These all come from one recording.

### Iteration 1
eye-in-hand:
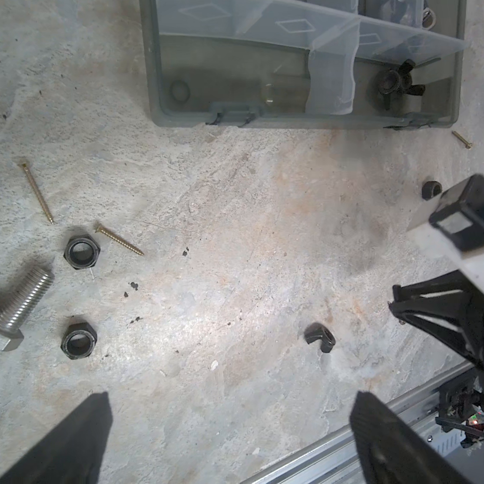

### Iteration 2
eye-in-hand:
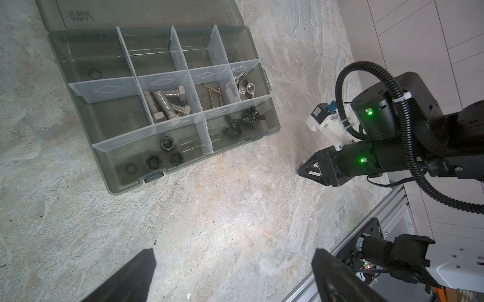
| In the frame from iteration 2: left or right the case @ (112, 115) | left |
